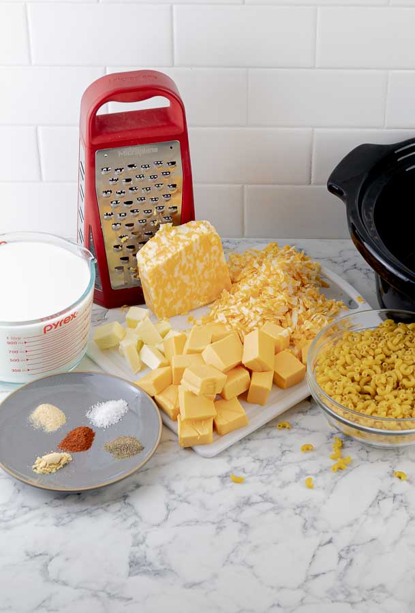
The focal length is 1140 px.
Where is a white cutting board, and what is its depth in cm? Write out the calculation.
Location: (252, 410)
Opposite edges: (103, 369), (369, 308)
Apparent size = sqrt((369 - 103)**2 + (369 - 308)**2) = 273 px
True size ~ 29.4 cm
Distance from the camera = focal length * true size / apparent size = 1140 * 29.4 / 273 = 122.8 cm
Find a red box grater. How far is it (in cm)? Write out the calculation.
Location: (131, 176)
Opposite edges: (114, 305), (143, 70)
Apparent size = sqrt((143 - 114)**2 + (305 - 70)**2) = 237 px
True size ~ 26.6 cm
Distance from the camera = focal length * true size / apparent size = 1140 * 26.6 / 237 = 127.9 cm
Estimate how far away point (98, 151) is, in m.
1.252
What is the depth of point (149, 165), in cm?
127.8
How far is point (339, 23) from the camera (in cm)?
133.0
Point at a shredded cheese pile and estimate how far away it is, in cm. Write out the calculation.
Location: (274, 293)
Opposite edges: (224, 290), (343, 304)
Apparent size = sqrt((343 - 224)**2 + (304 - 290)**2) = 120 px
True size ~ 13.7 cm
Distance from the camera = focal length * true size / apparent size = 1140 * 13.7 / 120 = 130.2 cm
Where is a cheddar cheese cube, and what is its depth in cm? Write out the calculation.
Location: (182, 268)
Opposite edges: (152, 310), (212, 226)
Apparent size = sqrt((212 - 152)**2 + (310 - 226)**2) = 103 px
True size ~ 11.9 cm
Distance from the camera = focal length * true size / apparent size = 1140 * 11.9 / 103 = 131.7 cm
